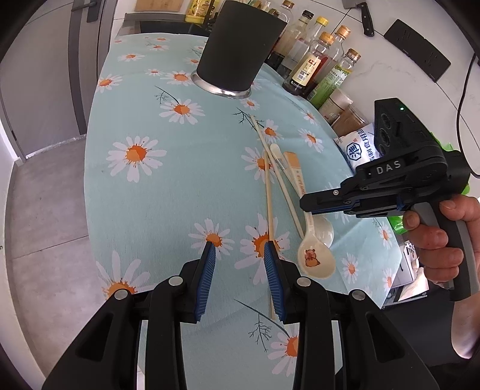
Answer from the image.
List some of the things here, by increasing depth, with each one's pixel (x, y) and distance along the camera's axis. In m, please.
1. white spoon: [314, 258]; 0.163 m
2. wooden chopstick: [270, 214]; 0.191 m
3. white spoon: [323, 230]; 0.197 m
4. spice jar: [352, 120]; 0.331 m
5. glass sauce bottle: [307, 68]; 0.346 m

